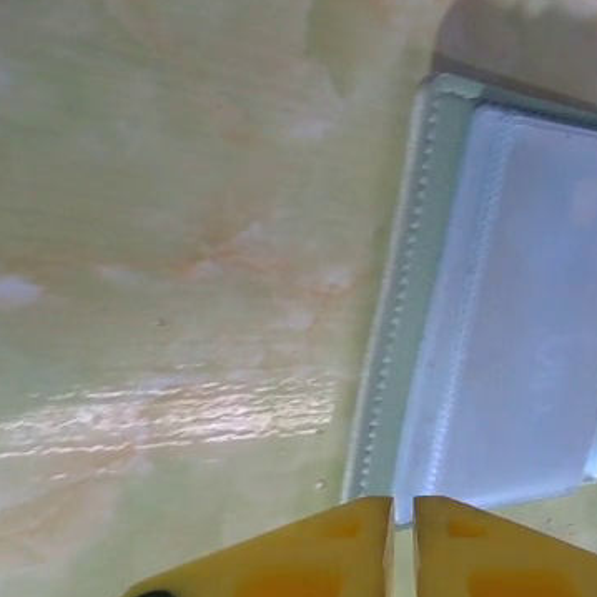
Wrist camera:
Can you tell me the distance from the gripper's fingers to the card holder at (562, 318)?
3 inches
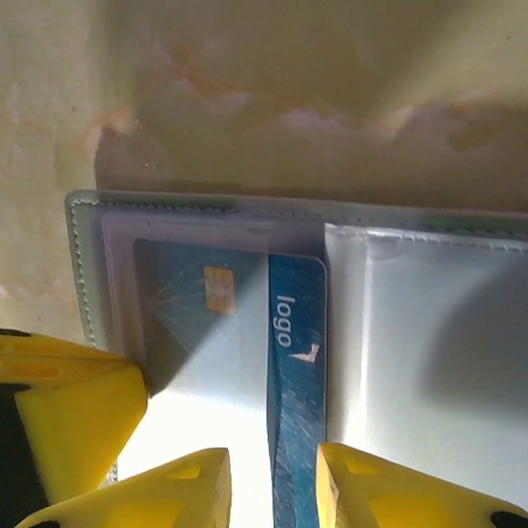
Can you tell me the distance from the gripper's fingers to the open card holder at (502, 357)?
2 inches
